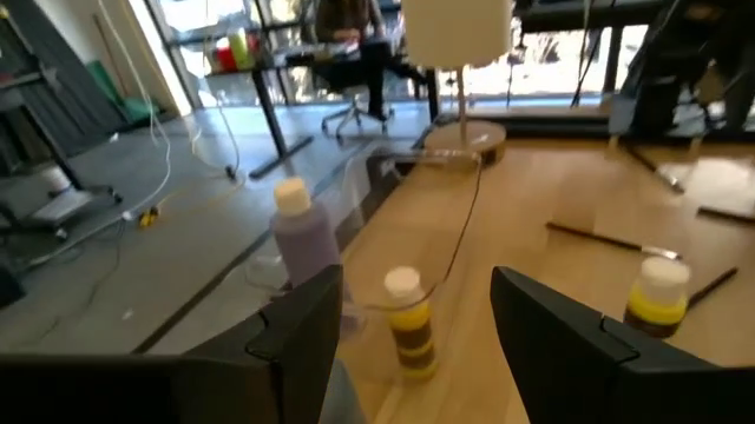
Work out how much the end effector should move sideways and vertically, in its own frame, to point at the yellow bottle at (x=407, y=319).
It's 0.9 centimeters to the right and 11.8 centimeters down.
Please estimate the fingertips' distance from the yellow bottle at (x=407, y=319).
It's 19.0 centimeters.
